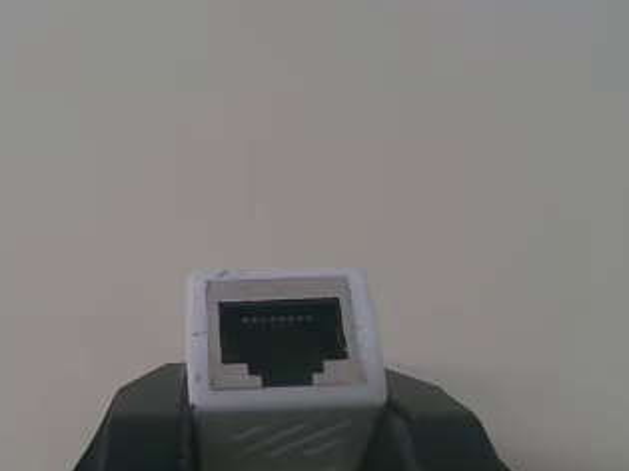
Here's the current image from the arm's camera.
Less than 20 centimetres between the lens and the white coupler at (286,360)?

yes

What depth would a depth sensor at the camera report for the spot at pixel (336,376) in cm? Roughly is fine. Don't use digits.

eight centimetres

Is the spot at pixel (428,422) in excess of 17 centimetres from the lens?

no

